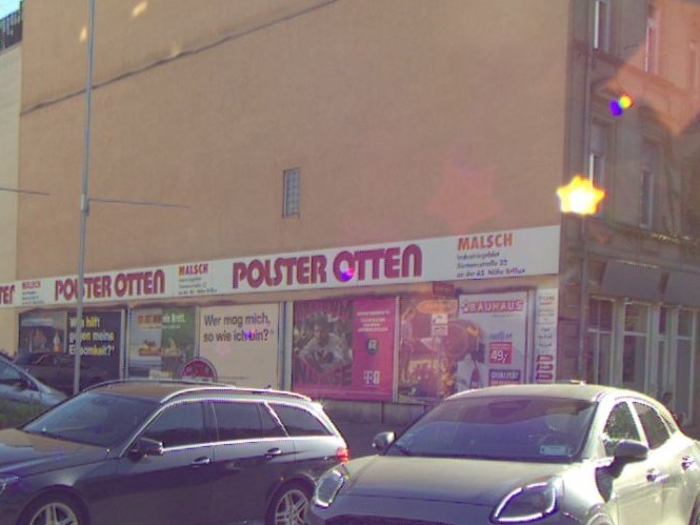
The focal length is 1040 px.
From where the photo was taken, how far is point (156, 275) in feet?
112

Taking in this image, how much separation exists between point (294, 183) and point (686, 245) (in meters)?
10.1

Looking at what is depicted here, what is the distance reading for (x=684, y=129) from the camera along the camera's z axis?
2873 cm

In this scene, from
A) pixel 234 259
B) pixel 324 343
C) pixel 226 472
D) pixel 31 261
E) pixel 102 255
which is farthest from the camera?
pixel 31 261

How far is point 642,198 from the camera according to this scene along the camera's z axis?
26.8 m

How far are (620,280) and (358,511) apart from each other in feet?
66.1

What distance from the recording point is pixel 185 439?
9.23 m

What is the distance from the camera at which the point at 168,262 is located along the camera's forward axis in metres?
33.6

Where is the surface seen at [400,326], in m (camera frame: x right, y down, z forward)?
(1.16, 1.55, 26.56)

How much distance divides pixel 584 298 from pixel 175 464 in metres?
16.7

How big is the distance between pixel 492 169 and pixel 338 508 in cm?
1942

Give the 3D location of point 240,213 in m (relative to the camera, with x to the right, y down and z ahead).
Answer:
(-3.27, -1.42, 31.32)

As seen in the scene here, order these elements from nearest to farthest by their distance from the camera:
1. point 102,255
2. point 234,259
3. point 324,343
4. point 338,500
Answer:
point 338,500 < point 324,343 < point 234,259 < point 102,255

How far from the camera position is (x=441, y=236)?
85.7 ft

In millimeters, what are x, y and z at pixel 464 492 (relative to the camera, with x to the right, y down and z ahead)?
(641, 1273, 6131)

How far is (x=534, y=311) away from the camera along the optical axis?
24.0 m

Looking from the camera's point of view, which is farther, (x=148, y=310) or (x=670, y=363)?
(x=148, y=310)

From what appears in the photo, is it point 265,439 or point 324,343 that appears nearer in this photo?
point 265,439

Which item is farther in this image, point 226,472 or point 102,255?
point 102,255

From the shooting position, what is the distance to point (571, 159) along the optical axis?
2419 cm

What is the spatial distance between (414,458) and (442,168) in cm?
1979

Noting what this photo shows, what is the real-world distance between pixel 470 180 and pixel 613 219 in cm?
324

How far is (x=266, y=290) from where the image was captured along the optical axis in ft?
99.4
